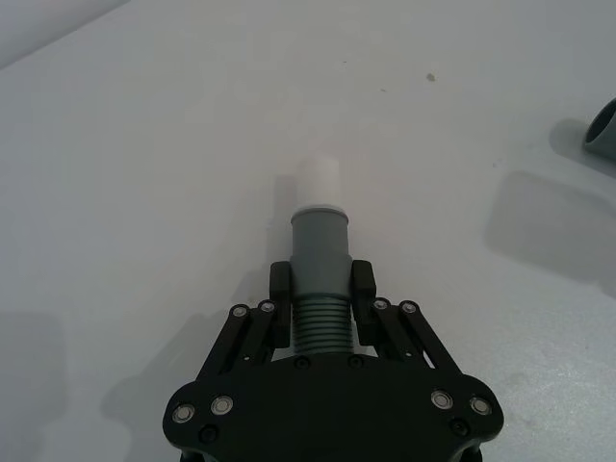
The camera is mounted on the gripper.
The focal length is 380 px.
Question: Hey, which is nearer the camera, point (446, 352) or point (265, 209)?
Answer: point (446, 352)

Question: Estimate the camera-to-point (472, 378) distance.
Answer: about 0.103 metres

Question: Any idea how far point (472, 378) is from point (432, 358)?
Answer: about 0.018 metres

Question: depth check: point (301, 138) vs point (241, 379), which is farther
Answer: point (301, 138)

